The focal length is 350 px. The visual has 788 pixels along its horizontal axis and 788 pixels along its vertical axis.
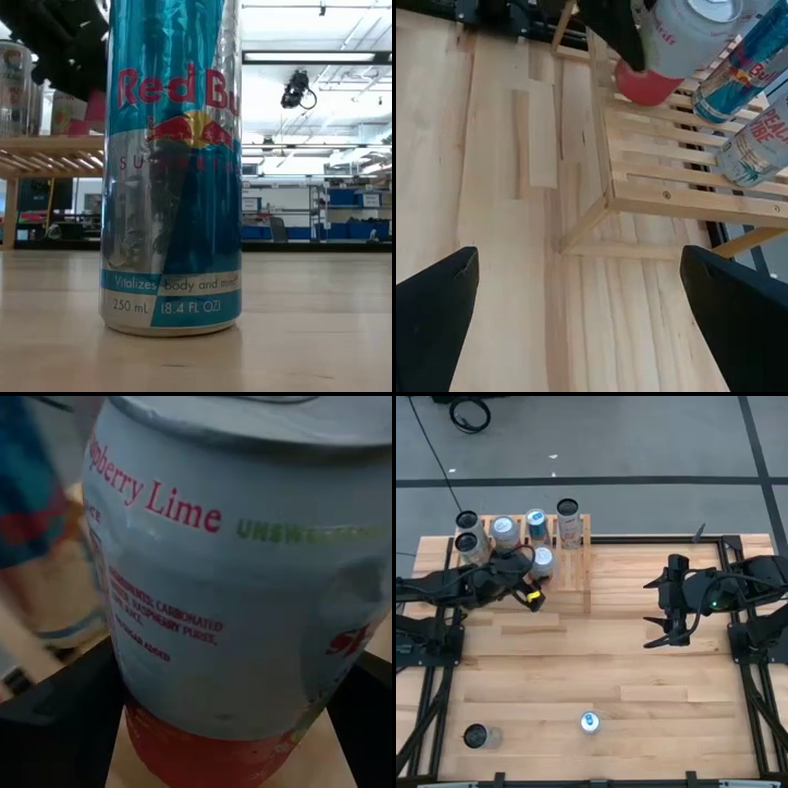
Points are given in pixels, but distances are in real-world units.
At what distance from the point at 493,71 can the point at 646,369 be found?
0.499 meters

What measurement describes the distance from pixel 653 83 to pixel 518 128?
0.252 m

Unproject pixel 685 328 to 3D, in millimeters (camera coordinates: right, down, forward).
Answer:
(126, 182, 500)

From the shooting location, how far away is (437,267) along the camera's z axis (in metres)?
0.084

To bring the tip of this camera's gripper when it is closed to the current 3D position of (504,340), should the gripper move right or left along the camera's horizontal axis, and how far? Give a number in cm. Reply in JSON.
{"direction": "left", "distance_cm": 9.9}

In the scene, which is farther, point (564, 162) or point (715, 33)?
point (564, 162)

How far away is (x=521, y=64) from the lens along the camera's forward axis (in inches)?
23.63

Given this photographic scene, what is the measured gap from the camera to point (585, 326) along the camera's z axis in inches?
17.38

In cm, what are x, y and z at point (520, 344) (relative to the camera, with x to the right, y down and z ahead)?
(-8.3, 17.2, 39.9)

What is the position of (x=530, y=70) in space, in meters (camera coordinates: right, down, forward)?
(-0.108, -0.219, 0.603)

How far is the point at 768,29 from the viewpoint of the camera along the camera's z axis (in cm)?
34.8

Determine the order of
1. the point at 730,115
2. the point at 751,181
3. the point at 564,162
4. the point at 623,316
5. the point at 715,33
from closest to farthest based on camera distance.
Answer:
the point at 715,33, the point at 751,181, the point at 730,115, the point at 623,316, the point at 564,162

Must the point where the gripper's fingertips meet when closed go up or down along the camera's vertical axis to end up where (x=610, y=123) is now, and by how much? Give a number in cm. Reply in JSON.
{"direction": "up", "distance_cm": 9.6}

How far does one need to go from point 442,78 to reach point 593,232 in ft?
1.082

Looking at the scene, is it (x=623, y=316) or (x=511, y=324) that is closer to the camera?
(x=511, y=324)

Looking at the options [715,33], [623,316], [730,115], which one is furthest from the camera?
[623,316]

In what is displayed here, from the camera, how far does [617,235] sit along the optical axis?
0.519m

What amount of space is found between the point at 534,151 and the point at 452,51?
0.222 meters

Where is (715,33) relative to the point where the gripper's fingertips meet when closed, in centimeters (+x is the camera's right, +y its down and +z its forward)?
(10.3, -15.3, 19.3)

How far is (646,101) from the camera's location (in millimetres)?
385

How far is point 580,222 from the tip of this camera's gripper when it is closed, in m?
0.312

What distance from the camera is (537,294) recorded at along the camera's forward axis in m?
0.434

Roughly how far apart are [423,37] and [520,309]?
17.95 inches

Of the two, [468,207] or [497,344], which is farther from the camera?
[468,207]

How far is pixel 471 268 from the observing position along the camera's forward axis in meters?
0.094

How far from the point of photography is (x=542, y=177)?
0.515 meters

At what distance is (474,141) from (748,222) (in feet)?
1.210
